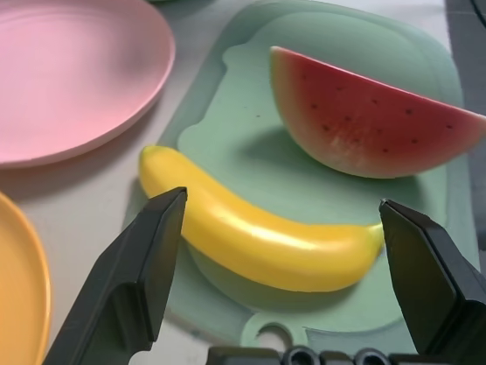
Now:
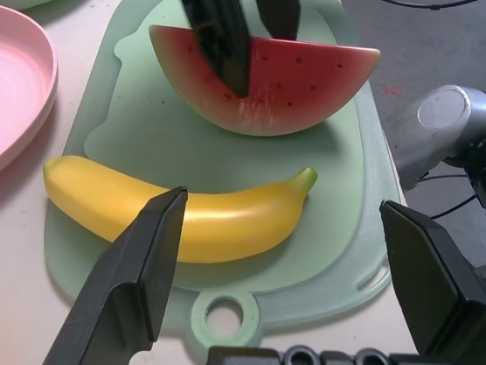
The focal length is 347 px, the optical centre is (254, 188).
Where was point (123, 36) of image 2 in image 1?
[234, 44]
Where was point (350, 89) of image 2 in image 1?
[452, 152]
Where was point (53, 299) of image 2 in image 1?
hidden
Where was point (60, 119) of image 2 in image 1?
[160, 110]
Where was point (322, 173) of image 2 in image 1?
hidden
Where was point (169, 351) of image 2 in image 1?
hidden
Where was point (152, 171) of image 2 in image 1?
[234, 180]
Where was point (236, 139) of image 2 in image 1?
[320, 170]
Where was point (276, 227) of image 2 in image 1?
[347, 271]
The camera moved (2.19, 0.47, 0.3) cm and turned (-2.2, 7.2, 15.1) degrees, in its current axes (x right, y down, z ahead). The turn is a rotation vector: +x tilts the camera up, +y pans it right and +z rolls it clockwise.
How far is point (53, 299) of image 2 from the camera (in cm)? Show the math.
Same point in image 1: hidden, so can't triangulate
Depth by eye ≈ 18.0 cm
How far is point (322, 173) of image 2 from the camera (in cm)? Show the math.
Same point in image 1: hidden, so can't triangulate
Depth by eye ≈ 22.2 cm
